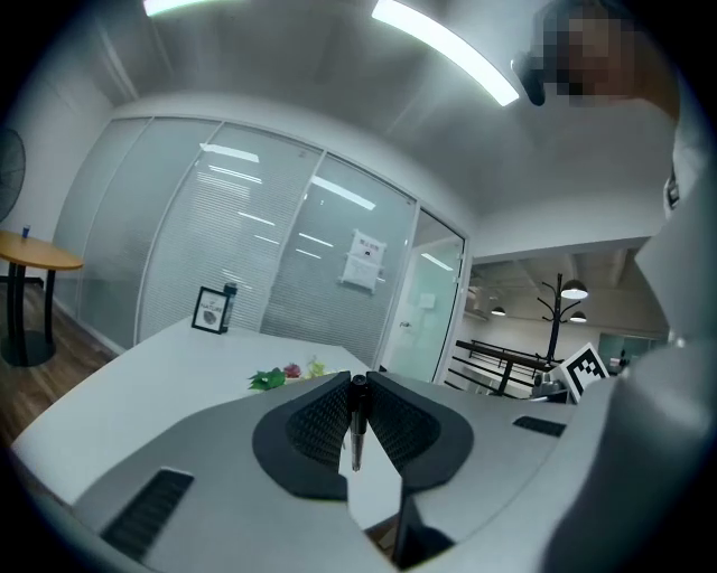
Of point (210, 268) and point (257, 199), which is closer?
point (210, 268)

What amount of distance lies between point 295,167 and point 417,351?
2.540 metres

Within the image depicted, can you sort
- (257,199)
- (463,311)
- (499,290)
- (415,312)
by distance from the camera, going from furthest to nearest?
(499,290) → (415,312) → (463,311) → (257,199)

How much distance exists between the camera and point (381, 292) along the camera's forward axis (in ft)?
5.163

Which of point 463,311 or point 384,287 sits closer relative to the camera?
point 384,287

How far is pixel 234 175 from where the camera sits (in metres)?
1.084

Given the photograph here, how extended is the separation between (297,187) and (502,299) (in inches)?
204.65

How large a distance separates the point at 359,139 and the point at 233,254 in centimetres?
175.1

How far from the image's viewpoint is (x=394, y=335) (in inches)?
96.04

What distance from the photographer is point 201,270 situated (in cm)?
100.5

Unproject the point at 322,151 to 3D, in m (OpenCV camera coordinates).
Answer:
(-0.350, -1.336, 1.357)

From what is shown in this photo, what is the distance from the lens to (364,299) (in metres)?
1.511

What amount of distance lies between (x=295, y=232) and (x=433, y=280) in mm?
1828

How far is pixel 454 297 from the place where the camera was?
2.023 meters

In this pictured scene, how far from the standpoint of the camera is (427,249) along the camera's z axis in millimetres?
2180

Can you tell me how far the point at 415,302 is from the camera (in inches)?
91.02

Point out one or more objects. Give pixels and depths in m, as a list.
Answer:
- slim dark marker (354, 431): 0.106 m

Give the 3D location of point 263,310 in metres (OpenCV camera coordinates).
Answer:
(-0.715, 0.165, 1.182)
